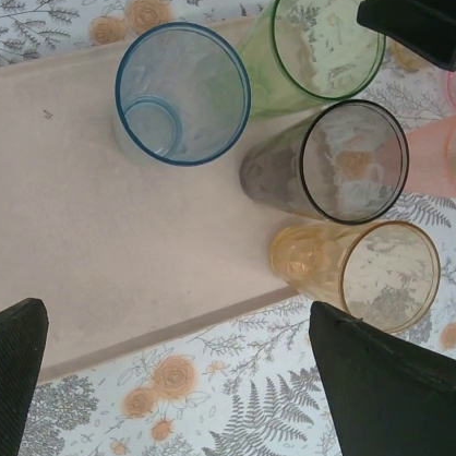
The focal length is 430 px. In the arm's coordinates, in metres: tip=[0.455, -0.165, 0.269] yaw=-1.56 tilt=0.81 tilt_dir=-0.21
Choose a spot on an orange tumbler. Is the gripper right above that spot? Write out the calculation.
Orange tumbler: pixel (373, 271)
Going straight down, the gripper lands at: (118, 253)
Offset right in the image ≈ 0.174 m
Offset up in the image ≈ -0.007 m
Image right, in the arm's axes = (cos(yaw), sin(yaw)) = (cos(-1.56), sin(-1.56)) = (0.011, -1.000)
Image up, in the arm's axes = (-sin(yaw), cos(yaw)) = (1.000, 0.011)
Move = offset right × image right + offset up × image up = 0.174 × (0.011, -1.000) + (-0.007) × (1.000, 0.011) = (-0.005, -0.174) m
New position = tip + move = (0.455, -0.165) + (-0.005, -0.174) = (0.450, -0.339) m
Distance to move = √((-0.005)² + (-0.174)²) = 0.174 m
Lined up (within 0.02 m)? 0.174 ≥ 0.02, so no
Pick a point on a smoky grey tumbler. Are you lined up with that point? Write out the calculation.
Smoky grey tumbler: pixel (340, 163)
Going straight down, the gripper lands at: (118, 253)
Offset right in the image ≈ 0.149 m
Offset up in the image ≈ 0.070 m
Image right, in the arm's axes = (cos(yaw), sin(yaw)) = (cos(-1.56), sin(-1.56)) = (0.011, -1.000)
Image up, in the arm's axes = (-sin(yaw), cos(yaw)) = (1.000, 0.011)
Move = offset right × image right + offset up × image up = 0.149 × (0.011, -1.000) + 0.070 × (1.000, 0.011) = (0.072, -0.148) m
New position = tip + move = (0.455, -0.165) + (0.072, -0.148) = (0.527, -0.313) m
Distance to move = √(0.072² + (-0.148)²) = 0.165 m
Lined up (within 0.02 m)? 0.165 ≥ 0.02, so no
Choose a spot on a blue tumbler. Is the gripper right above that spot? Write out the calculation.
Blue tumbler: pixel (182, 93)
Going straight down, the gripper lands at: (118, 253)
Offset right in the image ≈ 0.051 m
Offset up in the image ≈ 0.135 m
Image right, in the arm's axes = (cos(yaw), sin(yaw)) = (cos(-1.56), sin(-1.56)) = (0.011, -1.000)
Image up, in the arm's axes = (-sin(yaw), cos(yaw)) = (1.000, 0.011)
Move = offset right × image right + offset up × image up = 0.051 × (0.011, -1.000) + 0.135 × (1.000, 0.011) = (0.136, -0.050) m
New position = tip + move = (0.455, -0.165) + (0.136, -0.050) = (0.591, -0.215) m
Distance to move = √(0.136² + (-0.050)²) = 0.145 m
Lined up (within 0.02 m)? 0.145 ≥ 0.02, so no
